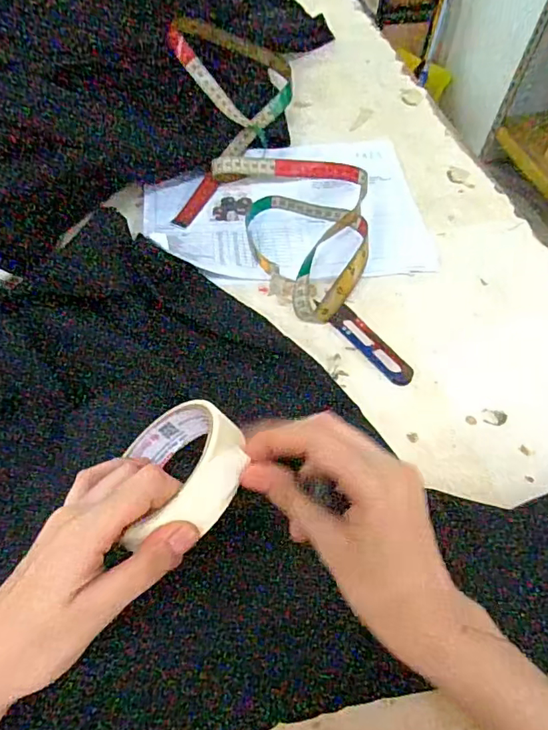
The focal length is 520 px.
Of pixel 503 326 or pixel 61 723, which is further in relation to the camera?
pixel 503 326

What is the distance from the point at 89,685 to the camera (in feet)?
0.970

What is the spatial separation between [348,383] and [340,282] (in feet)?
0.337

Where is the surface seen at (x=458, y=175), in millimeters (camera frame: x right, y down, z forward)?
(212, -218, 599)

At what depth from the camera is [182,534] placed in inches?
9.87

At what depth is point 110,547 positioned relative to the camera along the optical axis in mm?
248

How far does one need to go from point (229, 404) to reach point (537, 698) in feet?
0.922

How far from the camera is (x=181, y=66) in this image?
1.927ft

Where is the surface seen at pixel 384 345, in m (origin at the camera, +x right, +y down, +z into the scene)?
(0.098, -0.017, 0.460)

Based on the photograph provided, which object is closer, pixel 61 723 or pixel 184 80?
pixel 61 723

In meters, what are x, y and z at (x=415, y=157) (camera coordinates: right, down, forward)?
(0.167, -0.244, 0.615)

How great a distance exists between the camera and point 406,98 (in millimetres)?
682

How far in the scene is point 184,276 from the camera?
486 mm

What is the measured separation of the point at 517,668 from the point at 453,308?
315 mm

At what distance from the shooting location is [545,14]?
1394 mm

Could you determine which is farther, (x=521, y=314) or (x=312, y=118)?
(x=312, y=118)

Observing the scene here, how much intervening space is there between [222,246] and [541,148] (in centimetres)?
137.2

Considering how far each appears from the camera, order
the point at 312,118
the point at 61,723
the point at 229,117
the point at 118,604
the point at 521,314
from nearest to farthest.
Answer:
the point at 118,604, the point at 61,723, the point at 521,314, the point at 229,117, the point at 312,118

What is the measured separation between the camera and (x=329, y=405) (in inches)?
16.59

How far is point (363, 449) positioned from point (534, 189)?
1.600 m

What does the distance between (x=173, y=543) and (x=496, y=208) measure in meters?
0.507

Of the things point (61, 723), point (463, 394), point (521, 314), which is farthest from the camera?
point (521, 314)

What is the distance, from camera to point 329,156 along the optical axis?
1.995 feet
